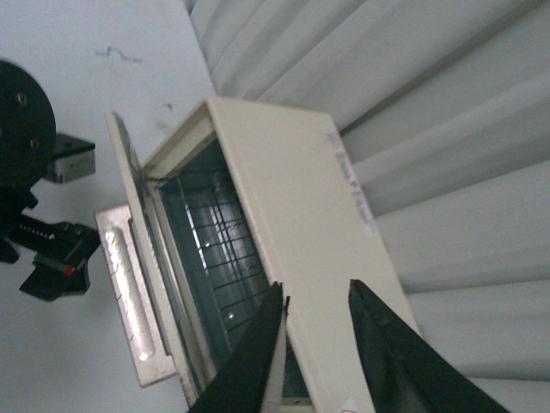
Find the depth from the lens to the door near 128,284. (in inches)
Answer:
9.9 inches.
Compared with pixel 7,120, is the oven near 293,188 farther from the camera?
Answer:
Yes.
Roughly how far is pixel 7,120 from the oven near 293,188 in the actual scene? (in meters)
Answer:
0.230 meters.
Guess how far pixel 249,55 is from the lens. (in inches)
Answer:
20.8 inches.
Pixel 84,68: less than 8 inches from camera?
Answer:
No.
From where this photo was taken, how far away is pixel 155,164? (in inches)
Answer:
14.8 inches.
